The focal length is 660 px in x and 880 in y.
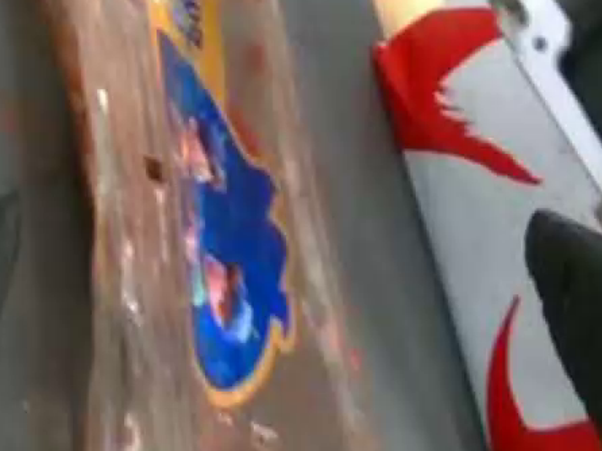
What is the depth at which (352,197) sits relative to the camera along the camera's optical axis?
1.109ft

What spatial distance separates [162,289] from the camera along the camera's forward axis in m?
0.130

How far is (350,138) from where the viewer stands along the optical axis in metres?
0.369

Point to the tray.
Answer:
(208, 284)

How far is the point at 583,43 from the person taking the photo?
16.2 cm

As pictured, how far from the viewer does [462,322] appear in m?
0.387

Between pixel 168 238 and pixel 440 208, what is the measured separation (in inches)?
11.17

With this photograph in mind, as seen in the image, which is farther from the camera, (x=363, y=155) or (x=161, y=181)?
(x=363, y=155)

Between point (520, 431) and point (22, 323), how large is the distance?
287 millimetres

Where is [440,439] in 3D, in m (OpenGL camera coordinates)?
(0.067, -0.078, -0.329)

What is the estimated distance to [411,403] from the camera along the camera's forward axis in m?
0.311

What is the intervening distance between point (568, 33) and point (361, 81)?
267 millimetres

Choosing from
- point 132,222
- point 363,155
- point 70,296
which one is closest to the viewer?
point 132,222

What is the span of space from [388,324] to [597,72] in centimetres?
17.3

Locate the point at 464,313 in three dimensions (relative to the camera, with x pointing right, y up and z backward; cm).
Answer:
(9.1, -3.7, -38.4)

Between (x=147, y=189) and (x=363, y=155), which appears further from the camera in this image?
(x=363, y=155)

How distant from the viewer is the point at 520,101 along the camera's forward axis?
1.220 ft

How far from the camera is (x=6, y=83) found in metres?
0.158
